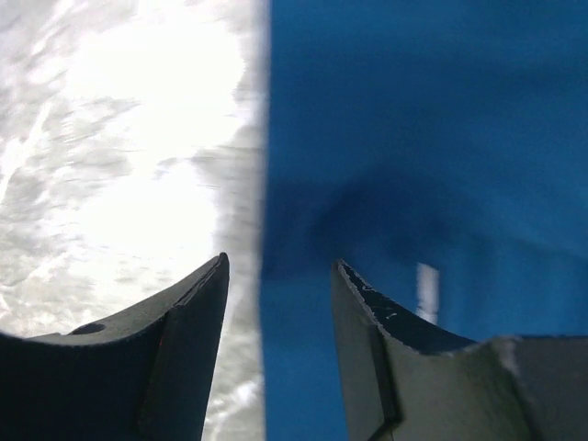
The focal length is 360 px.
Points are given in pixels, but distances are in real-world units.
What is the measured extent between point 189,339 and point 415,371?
67 mm

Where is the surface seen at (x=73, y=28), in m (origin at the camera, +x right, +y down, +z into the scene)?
(-0.091, -0.081, 0.148)

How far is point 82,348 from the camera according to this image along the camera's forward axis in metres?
0.048

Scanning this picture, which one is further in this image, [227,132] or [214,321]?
[227,132]

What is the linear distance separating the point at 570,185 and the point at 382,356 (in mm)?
171

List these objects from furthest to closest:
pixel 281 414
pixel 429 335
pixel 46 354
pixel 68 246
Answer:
pixel 281 414 → pixel 68 246 → pixel 429 335 → pixel 46 354

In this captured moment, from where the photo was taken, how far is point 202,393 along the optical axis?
11.1 cm

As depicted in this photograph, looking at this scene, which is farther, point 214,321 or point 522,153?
point 522,153

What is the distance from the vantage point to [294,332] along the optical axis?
7.71 inches

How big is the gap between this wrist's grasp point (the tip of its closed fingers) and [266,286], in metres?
0.047

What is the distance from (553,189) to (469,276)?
59mm

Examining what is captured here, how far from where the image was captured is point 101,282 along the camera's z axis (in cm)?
18.8

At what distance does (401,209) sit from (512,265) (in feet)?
0.238

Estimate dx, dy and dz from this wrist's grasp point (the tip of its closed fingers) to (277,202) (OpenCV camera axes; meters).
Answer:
(-0.001, -0.028, 0.029)

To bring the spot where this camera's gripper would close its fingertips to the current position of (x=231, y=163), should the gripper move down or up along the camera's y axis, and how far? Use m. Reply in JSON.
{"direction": "up", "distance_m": 0.046}

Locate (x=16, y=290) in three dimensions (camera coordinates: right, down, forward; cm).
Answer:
(-14.5, 3.6, 18.6)

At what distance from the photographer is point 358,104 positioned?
16.0 centimetres

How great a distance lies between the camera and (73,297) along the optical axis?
0.190 metres

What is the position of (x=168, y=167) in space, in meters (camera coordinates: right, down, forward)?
(-0.059, -0.026, 0.170)

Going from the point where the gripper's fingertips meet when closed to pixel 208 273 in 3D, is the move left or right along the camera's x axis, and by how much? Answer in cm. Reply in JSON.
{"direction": "left", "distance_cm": 2.3}

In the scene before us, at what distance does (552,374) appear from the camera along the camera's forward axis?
31 mm

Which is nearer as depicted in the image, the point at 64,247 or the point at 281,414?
the point at 64,247

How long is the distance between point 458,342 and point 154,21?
0.530 ft

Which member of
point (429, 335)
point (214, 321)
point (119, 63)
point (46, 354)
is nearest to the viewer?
point (46, 354)

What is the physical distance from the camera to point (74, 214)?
17.5cm

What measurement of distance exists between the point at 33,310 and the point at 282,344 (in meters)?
0.135

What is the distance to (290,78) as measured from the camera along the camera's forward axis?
0.158 meters
